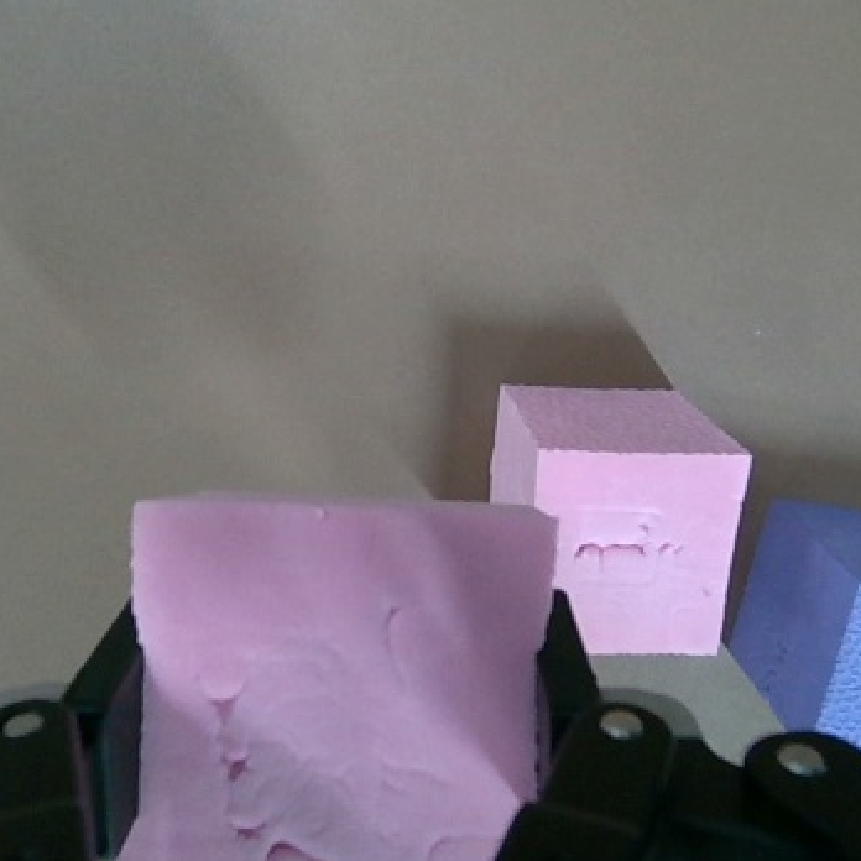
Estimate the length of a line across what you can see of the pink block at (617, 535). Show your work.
Actual span ≈ 7.8 cm
Opposite edges: (613, 652), (622, 393)
Span in the image = √((622 − 613)² + (652 − 393)²) = 259 px
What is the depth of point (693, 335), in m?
0.32
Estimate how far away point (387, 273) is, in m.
0.31
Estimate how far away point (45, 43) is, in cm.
28.3
